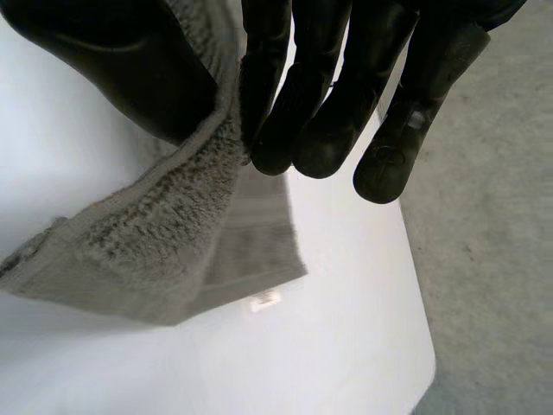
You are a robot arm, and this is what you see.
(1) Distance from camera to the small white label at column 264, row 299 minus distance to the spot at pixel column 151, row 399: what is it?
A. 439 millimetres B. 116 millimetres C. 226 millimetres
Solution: B. 116 millimetres
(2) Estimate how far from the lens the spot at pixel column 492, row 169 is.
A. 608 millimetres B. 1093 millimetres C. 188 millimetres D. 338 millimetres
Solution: A. 608 millimetres
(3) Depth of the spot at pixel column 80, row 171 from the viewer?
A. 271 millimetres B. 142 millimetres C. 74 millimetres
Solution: A. 271 millimetres
